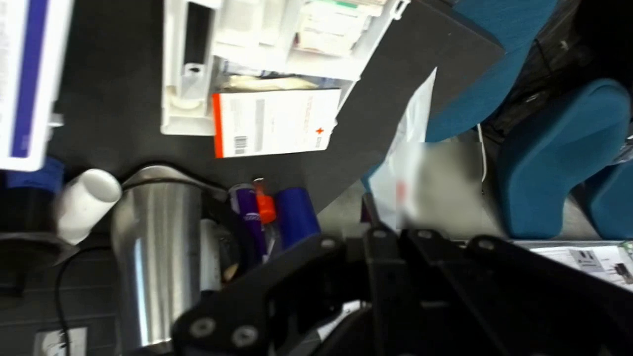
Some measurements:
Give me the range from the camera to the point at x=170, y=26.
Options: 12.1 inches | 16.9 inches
12.1 inches
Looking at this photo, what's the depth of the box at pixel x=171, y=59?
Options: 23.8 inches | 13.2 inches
13.2 inches
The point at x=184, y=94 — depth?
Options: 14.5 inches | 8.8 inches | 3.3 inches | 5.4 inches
14.5 inches
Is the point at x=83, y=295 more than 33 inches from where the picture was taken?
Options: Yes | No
No
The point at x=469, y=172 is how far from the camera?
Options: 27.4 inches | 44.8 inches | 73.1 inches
73.1 inches
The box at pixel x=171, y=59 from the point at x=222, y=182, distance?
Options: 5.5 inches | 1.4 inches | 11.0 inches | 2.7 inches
11.0 inches
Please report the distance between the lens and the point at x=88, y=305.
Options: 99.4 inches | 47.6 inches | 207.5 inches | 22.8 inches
22.8 inches
